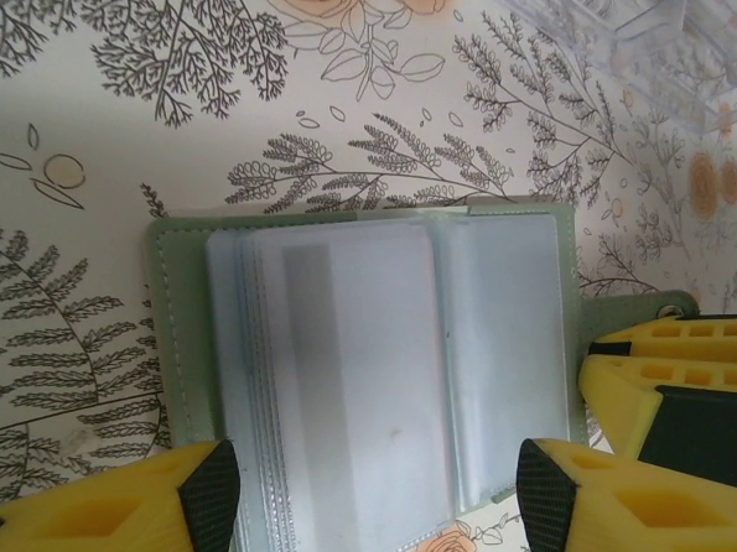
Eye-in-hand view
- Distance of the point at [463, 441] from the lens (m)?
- ~0.154 metres
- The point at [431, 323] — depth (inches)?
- ~5.8 inches
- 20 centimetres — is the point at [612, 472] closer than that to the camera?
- Yes
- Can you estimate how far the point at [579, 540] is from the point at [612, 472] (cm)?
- ~1.2 centimetres
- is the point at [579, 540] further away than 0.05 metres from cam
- Yes
